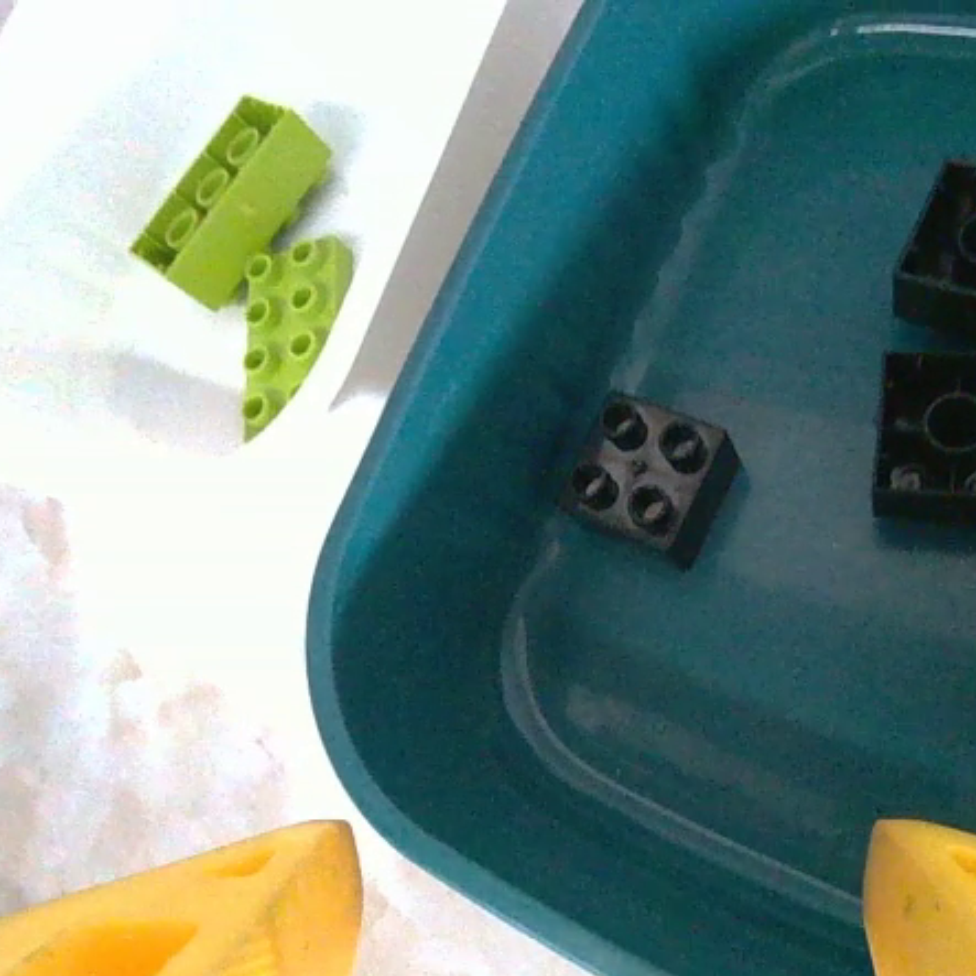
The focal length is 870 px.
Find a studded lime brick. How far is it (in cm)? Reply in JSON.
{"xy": [243, 188], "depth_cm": 25.9}
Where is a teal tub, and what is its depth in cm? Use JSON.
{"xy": [648, 758], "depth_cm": 20.1}
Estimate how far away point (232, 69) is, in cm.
30.5
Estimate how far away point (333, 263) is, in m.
0.261
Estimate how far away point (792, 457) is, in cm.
21.0
